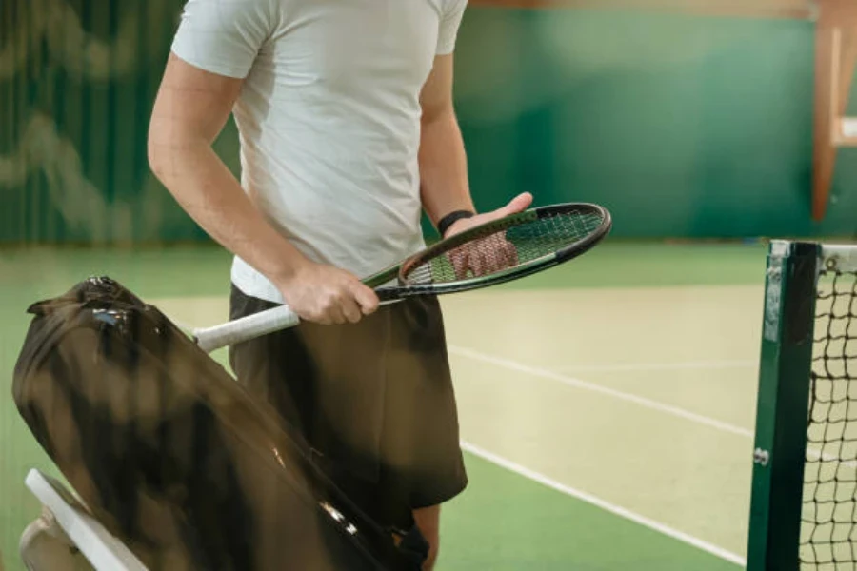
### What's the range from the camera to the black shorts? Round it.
10 feet

